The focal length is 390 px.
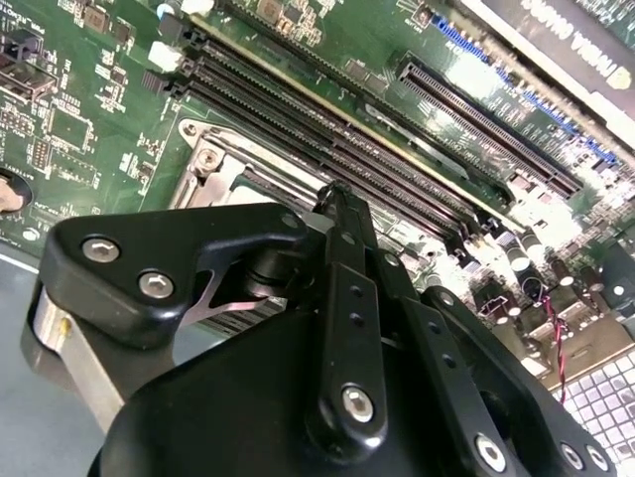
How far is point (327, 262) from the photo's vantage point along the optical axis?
0.341 ft

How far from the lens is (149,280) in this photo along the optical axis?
74mm

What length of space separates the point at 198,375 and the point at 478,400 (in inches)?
2.11

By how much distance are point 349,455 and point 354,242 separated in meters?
0.069

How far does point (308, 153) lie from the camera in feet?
0.539

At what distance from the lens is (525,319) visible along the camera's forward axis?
21.0cm

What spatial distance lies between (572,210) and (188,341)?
8.48 inches

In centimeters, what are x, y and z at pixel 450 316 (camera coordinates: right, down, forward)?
(3.9, 2.3, 11.2)

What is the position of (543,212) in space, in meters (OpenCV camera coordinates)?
(0.103, -0.011, 0.178)

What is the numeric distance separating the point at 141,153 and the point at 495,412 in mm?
165

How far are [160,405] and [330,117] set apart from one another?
0.406 ft

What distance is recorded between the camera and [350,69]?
14.6cm

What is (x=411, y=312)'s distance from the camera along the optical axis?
97 mm

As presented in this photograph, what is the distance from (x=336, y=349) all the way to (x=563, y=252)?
166mm

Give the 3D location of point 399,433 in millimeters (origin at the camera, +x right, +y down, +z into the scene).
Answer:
(15, 36, 71)

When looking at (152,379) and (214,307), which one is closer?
(152,379)

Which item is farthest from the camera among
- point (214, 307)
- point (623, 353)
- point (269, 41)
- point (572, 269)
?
point (572, 269)

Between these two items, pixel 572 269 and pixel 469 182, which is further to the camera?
pixel 572 269

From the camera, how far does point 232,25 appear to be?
0.122m

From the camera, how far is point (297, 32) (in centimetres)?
14.0

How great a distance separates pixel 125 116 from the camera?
164 millimetres

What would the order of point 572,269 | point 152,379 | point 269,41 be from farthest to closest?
point 572,269
point 269,41
point 152,379

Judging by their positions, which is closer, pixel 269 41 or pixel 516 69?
pixel 516 69
